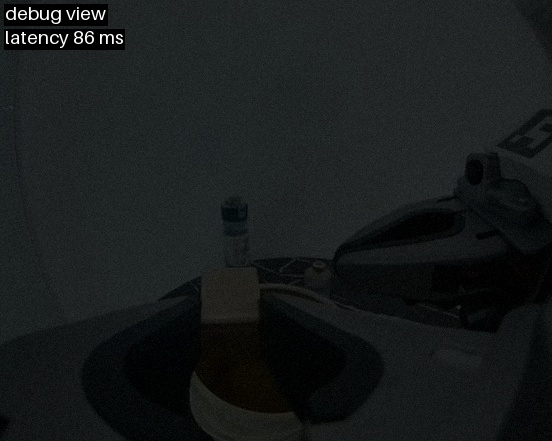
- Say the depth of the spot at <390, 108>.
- 67.4 cm
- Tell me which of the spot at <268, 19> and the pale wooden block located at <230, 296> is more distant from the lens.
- the spot at <268, 19>
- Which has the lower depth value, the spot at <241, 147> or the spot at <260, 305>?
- the spot at <260, 305>
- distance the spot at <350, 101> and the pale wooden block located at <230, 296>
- 79.1 cm
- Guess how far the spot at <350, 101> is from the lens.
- 66.8 cm
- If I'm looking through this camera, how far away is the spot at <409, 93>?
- 65.5 cm
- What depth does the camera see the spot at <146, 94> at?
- 62.2 cm
